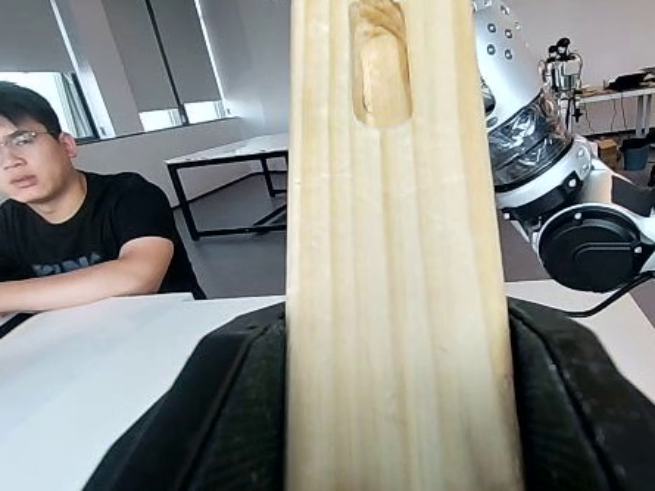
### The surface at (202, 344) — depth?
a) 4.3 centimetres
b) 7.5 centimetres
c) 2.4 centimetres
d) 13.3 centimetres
b

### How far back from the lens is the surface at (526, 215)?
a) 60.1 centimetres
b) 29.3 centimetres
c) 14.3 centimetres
b

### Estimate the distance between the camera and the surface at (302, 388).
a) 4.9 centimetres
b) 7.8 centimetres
b

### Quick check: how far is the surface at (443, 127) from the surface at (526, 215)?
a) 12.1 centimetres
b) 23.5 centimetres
b

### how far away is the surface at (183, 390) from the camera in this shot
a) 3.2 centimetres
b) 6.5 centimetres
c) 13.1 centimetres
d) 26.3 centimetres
b

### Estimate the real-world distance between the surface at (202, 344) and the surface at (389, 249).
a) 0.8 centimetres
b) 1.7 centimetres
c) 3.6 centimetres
c

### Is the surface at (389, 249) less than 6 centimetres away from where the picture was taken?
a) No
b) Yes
a

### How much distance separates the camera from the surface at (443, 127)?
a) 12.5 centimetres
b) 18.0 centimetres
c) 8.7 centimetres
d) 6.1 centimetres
c

